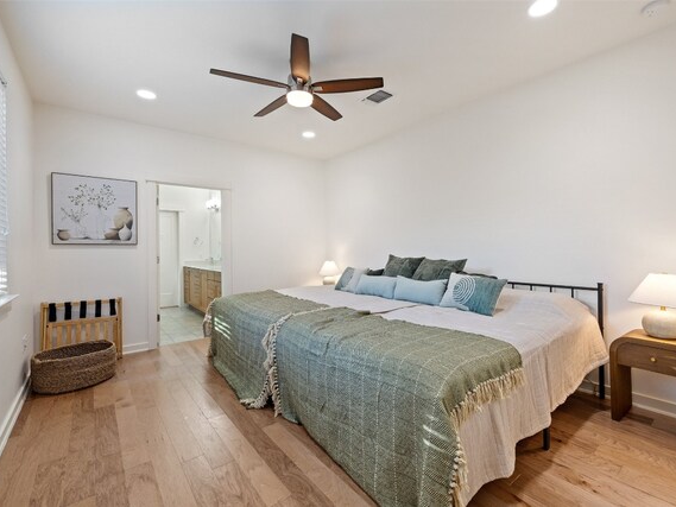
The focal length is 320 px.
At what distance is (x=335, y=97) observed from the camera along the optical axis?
3.13 meters

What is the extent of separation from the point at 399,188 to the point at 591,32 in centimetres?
225

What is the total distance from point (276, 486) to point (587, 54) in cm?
361

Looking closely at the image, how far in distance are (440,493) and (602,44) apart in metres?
3.13

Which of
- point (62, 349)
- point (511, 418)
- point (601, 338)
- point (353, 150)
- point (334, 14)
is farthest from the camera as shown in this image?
point (353, 150)

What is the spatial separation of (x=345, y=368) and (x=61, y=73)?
3.29 meters

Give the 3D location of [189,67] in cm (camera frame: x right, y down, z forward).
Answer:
(-118, -149, 259)

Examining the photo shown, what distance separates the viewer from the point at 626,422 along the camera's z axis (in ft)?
6.98

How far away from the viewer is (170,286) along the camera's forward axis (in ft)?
21.7

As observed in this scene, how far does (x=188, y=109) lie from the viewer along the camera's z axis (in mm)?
3372

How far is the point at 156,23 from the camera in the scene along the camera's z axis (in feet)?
6.89

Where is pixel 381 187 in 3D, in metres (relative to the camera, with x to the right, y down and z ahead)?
(0.61, -0.91, 4.37)

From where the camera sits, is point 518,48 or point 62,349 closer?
point 518,48

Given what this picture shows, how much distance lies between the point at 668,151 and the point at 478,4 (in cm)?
166

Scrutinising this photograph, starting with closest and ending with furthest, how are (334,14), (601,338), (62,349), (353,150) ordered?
(334,14) < (601,338) < (62,349) < (353,150)

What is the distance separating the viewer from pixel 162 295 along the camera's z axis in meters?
6.45

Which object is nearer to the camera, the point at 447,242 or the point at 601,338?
the point at 601,338

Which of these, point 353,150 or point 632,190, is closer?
point 632,190

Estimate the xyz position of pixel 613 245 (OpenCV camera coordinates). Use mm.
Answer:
(2106, -63, 2393)

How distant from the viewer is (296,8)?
1.96m

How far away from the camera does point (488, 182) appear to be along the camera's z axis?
316 centimetres

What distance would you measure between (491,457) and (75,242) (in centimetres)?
410

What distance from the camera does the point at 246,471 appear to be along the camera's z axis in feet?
5.58
